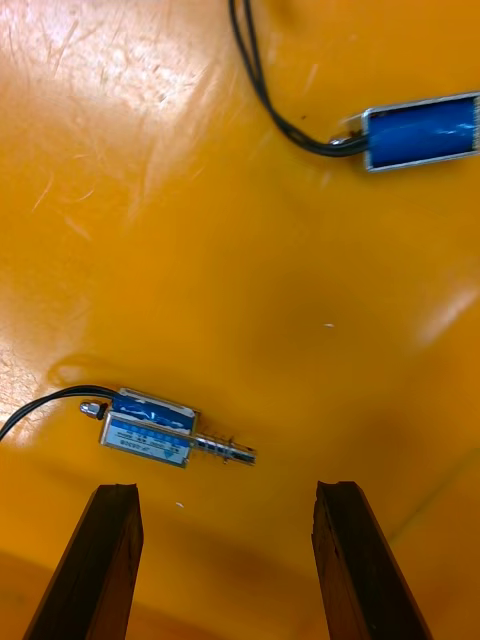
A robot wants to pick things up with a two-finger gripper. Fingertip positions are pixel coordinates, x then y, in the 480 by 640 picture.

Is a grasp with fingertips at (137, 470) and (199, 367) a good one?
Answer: Yes

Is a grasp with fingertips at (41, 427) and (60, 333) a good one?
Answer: No

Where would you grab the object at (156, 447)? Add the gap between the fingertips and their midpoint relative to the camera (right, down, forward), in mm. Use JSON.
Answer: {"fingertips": [[156, 463], [191, 378]], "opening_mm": 38, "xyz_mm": [-20, 39, 137]}

